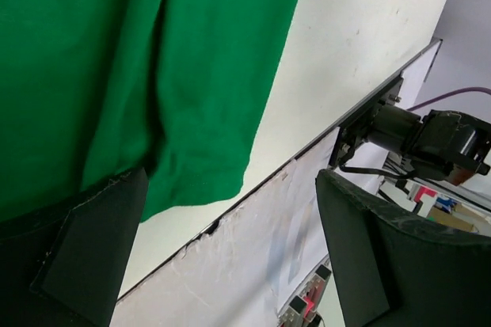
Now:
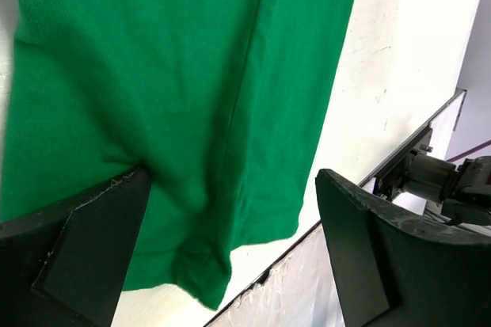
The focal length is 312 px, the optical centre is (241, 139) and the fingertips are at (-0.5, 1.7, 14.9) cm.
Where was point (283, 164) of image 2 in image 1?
[226, 117]
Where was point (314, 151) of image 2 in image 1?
[264, 104]
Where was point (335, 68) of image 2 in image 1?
[294, 4]
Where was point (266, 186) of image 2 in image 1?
[203, 142]
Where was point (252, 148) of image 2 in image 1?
[182, 97]
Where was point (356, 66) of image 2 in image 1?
out of view
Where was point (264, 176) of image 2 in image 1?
[201, 131]
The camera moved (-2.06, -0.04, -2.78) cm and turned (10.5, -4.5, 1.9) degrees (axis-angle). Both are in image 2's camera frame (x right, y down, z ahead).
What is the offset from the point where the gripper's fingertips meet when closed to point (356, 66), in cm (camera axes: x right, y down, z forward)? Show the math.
Same point in image 1: out of view, so can't triangulate
Estimated depth ≈ 27.5 cm
Right of the camera ≈ 10.3 cm
Down from the camera ≈ -6.6 cm
From the fingertips = (right, down, depth) - fingertips = (10.3, -6.6, 27.5) - (-0.5, 1.7, 14.9) = (10.8, -8.3, 12.6) cm
Between the fingers? no
